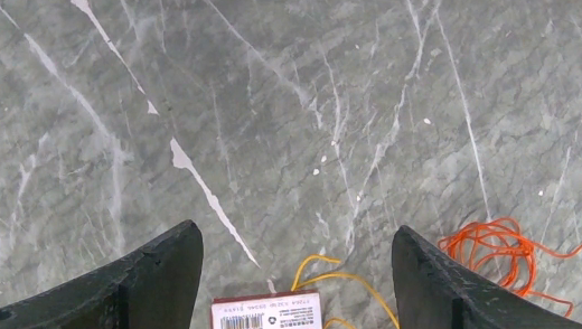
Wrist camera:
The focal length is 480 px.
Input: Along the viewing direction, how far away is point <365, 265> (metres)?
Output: Looks like 0.335 metres.
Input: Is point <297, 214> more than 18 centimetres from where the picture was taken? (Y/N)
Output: Y
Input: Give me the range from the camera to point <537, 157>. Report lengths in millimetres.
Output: The depth is 369 millimetres.
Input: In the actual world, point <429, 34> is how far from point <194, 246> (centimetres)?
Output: About 28.9 centimetres, straight-line.
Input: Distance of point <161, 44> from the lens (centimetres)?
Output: Its depth is about 33.1 centimetres.
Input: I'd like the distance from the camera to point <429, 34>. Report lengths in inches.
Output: I'd say 14.4 inches.
